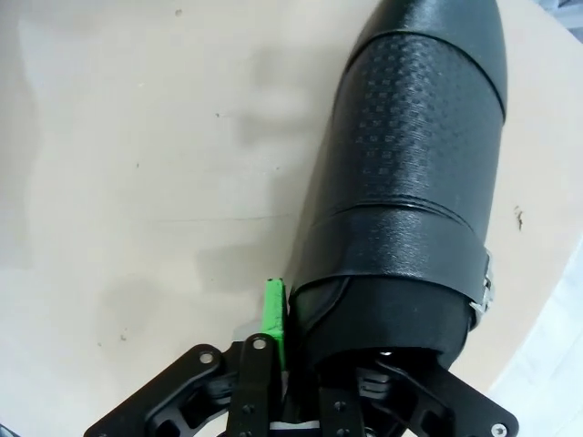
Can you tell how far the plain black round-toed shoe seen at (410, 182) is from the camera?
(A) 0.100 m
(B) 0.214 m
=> A
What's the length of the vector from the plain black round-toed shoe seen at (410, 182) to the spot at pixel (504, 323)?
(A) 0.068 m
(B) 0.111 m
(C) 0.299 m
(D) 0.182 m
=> D
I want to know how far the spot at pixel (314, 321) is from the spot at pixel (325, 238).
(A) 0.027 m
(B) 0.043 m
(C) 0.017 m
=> A
